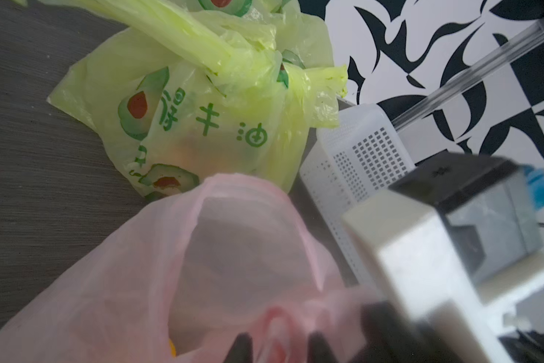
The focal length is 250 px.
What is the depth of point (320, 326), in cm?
12.2
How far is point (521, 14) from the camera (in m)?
0.561
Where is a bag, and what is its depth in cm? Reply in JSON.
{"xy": [201, 95], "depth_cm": 16.8}
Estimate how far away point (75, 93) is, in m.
0.263
